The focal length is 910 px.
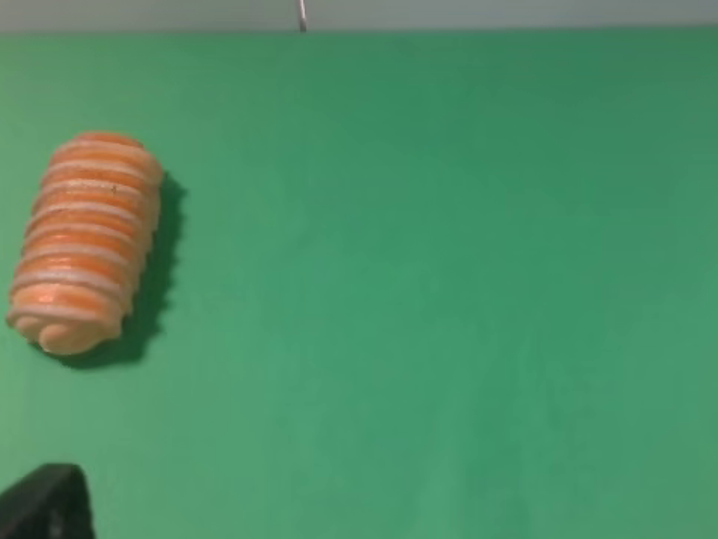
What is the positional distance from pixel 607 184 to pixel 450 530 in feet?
0.817

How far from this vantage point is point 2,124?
609 millimetres

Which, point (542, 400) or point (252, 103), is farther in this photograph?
point (252, 103)

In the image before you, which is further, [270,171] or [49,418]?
[270,171]

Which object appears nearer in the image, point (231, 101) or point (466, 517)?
point (466, 517)

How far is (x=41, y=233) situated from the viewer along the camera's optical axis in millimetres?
476

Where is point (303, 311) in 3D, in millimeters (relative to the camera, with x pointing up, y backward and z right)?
(-23, -490, -30)

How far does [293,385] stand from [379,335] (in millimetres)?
53

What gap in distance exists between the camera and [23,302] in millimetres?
456

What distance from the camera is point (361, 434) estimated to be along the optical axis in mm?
436

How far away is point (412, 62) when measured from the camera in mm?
644

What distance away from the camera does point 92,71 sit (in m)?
0.648

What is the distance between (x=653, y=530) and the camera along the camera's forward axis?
0.392m

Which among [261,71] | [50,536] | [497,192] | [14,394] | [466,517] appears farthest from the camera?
[261,71]

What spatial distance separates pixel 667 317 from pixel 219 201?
10.52 inches

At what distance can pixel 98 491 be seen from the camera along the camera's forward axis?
0.425 metres

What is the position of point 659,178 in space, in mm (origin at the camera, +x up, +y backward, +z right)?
(55, -548, 184)

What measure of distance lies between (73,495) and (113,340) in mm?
384

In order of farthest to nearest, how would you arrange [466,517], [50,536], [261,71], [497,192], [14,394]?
1. [261,71]
2. [497,192]
3. [14,394]
4. [466,517]
5. [50,536]

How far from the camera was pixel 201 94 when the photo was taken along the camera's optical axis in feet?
2.054

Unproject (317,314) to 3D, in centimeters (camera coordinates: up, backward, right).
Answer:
(-2.4, -48.8, -2.2)

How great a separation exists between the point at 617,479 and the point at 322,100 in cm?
32.7

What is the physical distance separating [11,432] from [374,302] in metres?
0.190
